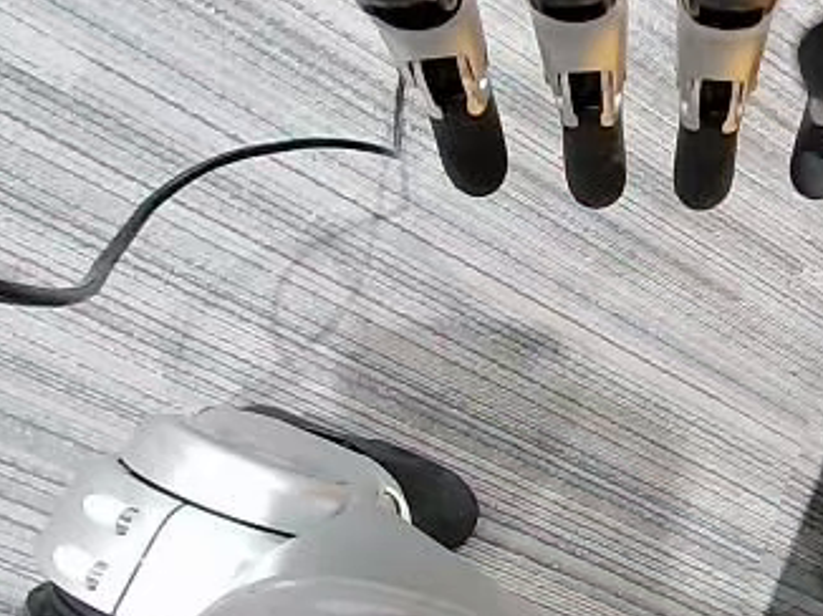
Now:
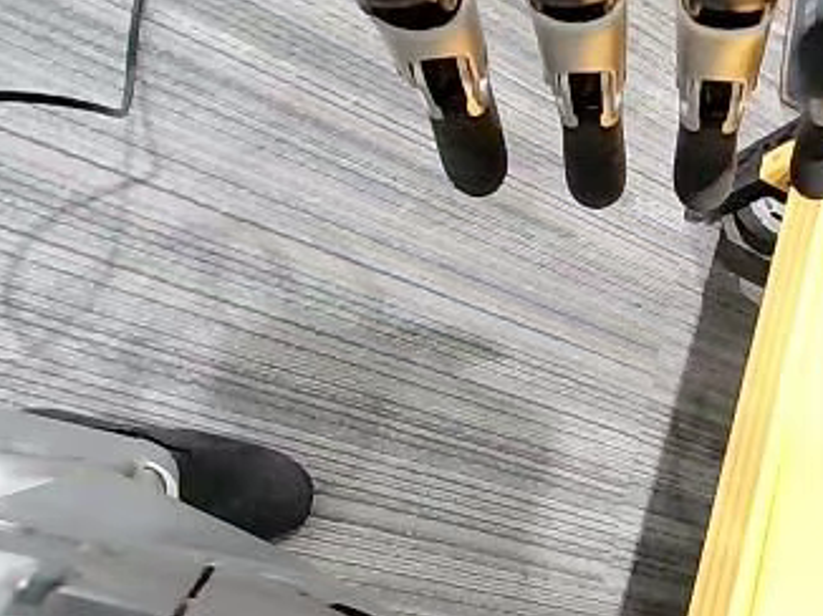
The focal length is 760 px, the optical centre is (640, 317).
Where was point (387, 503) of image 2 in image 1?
[539, 535]
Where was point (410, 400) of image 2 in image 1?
[571, 438]
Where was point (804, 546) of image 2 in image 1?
out of view
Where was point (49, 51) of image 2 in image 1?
[314, 91]
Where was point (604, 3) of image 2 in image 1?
on the gripper
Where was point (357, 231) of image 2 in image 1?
[545, 274]
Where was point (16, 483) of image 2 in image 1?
[310, 505]
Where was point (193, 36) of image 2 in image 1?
hidden
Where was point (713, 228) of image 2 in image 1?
out of view
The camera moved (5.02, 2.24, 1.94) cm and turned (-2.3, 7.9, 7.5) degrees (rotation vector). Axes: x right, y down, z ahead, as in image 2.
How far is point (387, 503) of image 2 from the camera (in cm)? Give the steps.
Same point in image 1: (539, 535)
Lens distortion: small
Without the rotation = (539, 535) rotated by (2.3, -7.9, -7.5) degrees = (460, 526)
Shift in x = 460 − 387 = 73 px
Pixels from centre = 460 − 640 = -180 px
Depth = (focal length × move right − pixels from centre × move ahead) ÷ shift = (760 × 5.02 − (-180) × 1.94) ÷ 73 = (3815.2 − (-349.2)) ÷ 73 = 4164.4 ÷ 73 = 57.0 cm
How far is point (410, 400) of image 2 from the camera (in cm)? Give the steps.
Same point in image 1: (571, 438)
Lens distortion: small
Without the rotation = (571, 438) rotated by (2.3, -7.9, -7.5) degrees = (479, 424)
Shift in x = 479 − 410 = 69 px
Pixels from centre = 479 − 640 = -161 px
Depth = (focal length × move right − pixels from centre × move ahead) ÷ shift = (760 × 5.02 − (-161) × 1.94) ÷ 69 = (3815.2 − (-312.34)) ÷ 69 = 4127.54 ÷ 69 = 59.8 cm
